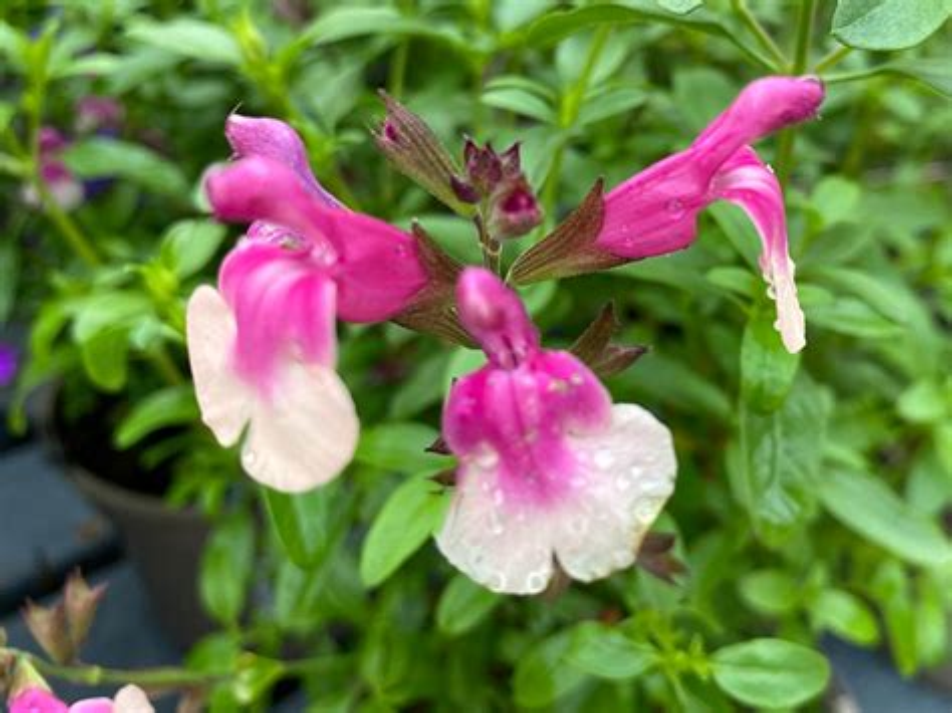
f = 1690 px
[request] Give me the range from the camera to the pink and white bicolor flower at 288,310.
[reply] 16.0 cm
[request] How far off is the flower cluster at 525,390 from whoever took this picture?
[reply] 16.1 cm
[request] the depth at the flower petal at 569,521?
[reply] 16.1 cm
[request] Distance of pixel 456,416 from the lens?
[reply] 16.2 cm
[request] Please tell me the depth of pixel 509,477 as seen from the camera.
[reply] 16.1 cm
